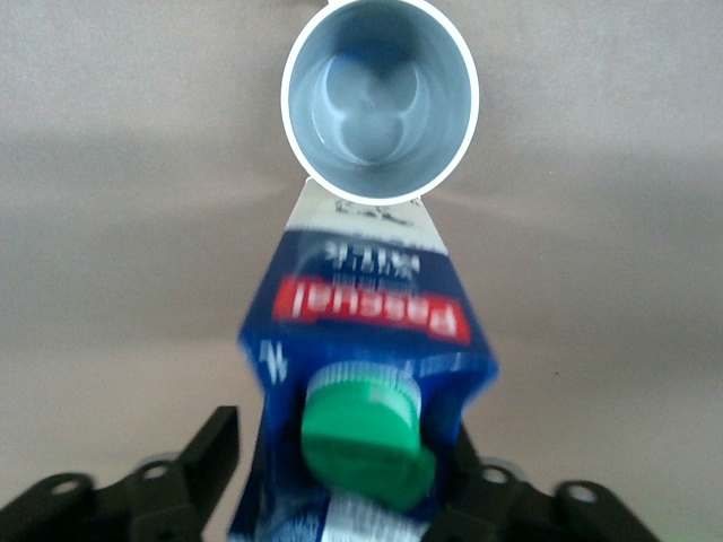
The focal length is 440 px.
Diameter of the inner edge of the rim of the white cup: 3.0 inches
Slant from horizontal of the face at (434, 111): 84°
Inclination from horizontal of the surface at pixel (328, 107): 11°
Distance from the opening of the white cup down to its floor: 3.9 inches
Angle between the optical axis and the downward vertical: 20°
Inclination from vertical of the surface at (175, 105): 90°
